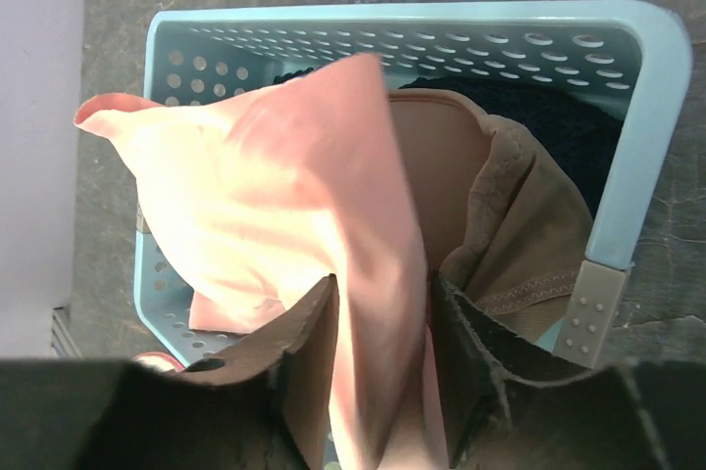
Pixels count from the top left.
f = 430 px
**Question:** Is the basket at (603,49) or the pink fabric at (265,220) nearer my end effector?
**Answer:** The pink fabric

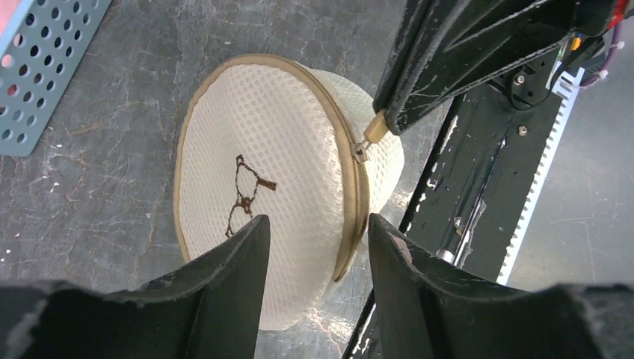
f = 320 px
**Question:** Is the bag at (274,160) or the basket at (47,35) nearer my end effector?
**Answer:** The bag

